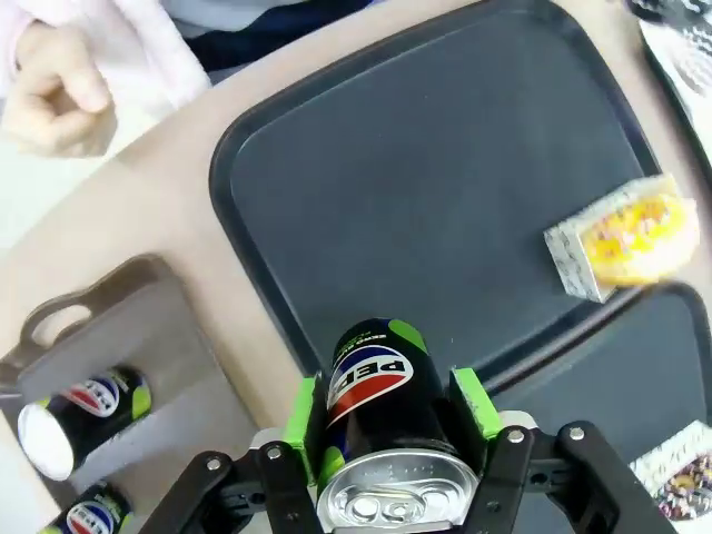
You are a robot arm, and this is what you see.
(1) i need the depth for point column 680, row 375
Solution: Roughly 30.5 cm.
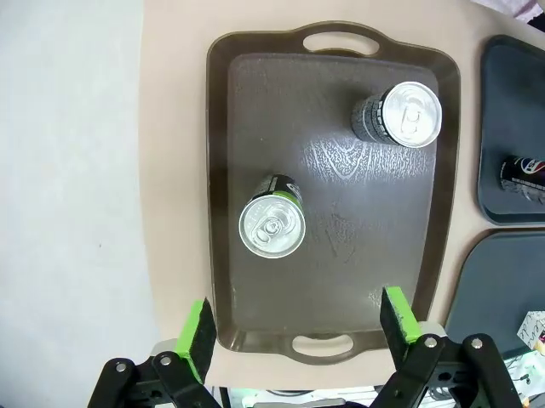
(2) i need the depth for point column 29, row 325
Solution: Roughly 110.5 cm.
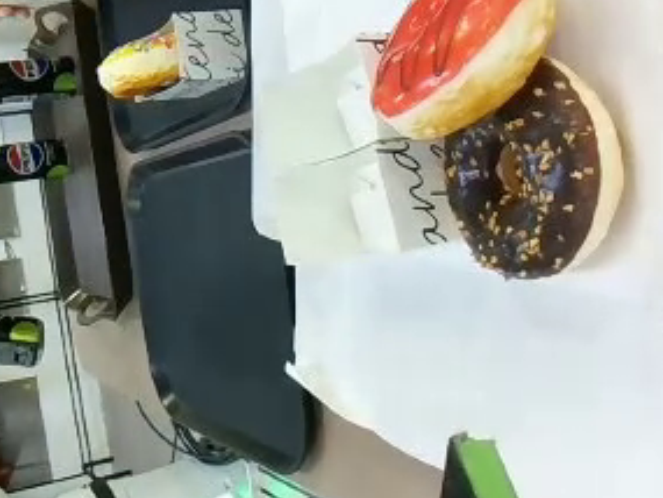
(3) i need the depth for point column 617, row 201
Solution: Roughly 32.0 cm.
